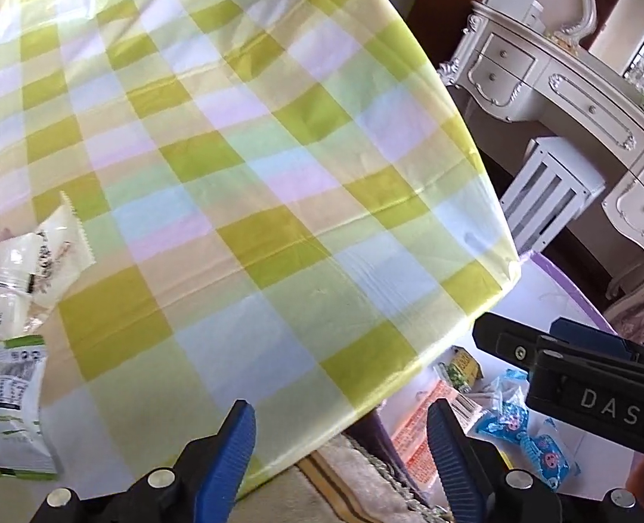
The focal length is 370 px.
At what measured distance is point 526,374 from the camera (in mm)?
364

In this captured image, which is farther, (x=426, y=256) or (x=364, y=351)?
(x=426, y=256)

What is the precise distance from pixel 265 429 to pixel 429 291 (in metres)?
0.15

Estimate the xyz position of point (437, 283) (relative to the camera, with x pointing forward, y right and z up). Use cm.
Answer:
(25.6, 8.4, -1.5)

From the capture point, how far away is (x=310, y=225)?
0.853ft

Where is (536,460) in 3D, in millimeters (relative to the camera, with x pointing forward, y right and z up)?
(289, 221, -196)

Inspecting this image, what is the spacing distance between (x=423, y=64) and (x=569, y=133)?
53.85 inches

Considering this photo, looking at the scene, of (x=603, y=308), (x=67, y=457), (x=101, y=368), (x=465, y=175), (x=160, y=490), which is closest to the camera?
(x=160, y=490)

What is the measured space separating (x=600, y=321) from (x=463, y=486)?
40.3 centimetres

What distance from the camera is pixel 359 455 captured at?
180 mm

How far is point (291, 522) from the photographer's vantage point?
0.412ft

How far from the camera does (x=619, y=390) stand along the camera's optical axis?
0.08 m

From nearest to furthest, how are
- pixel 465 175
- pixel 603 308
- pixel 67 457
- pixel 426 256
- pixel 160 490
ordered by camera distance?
1. pixel 160 490
2. pixel 67 457
3. pixel 426 256
4. pixel 465 175
5. pixel 603 308

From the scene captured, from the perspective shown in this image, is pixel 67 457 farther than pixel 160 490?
Yes

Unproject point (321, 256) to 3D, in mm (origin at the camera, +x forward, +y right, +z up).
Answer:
(243, 0, 4)

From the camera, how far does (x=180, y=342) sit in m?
0.18

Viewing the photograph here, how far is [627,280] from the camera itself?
1.28m

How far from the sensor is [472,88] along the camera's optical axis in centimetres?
124.0

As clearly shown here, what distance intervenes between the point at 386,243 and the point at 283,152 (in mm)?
120

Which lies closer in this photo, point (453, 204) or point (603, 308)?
point (453, 204)

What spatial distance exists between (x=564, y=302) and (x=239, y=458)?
420 mm

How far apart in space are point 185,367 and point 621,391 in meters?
0.19

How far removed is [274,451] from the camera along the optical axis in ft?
0.52
